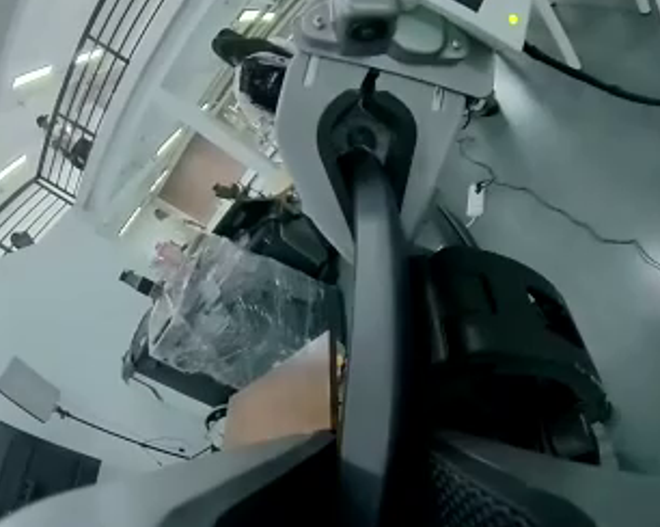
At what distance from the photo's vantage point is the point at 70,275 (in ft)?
8.35

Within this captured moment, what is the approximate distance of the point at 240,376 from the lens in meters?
1.74

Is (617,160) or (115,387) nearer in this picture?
(617,160)

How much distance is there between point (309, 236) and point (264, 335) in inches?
42.46

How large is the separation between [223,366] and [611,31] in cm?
308.1

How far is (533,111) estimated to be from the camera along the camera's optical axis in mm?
1678

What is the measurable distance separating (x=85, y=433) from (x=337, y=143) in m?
2.63

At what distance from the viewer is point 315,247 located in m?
2.56

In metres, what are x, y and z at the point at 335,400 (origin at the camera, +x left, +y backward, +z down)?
(-0.008, -0.733, 0.325)

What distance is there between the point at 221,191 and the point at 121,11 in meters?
4.30

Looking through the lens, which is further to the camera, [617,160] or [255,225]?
[255,225]

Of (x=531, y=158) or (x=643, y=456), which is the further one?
(x=531, y=158)

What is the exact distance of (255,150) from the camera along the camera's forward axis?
4281 millimetres

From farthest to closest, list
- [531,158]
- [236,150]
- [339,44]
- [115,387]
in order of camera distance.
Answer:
[236,150]
[115,387]
[531,158]
[339,44]

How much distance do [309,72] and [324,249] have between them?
8.028 ft

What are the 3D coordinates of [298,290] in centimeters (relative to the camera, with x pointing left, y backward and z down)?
(19.6, -201.2, 16.7)

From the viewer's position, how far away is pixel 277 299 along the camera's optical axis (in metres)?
1.84

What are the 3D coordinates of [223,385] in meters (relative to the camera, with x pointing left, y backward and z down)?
(0.760, -2.170, 0.847)

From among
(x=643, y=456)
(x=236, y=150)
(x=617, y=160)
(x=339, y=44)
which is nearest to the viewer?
(x=339, y=44)

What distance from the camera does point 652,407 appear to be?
2.307 ft

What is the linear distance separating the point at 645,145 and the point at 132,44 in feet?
17.03

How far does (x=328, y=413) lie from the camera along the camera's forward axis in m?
0.71

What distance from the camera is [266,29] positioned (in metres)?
5.37
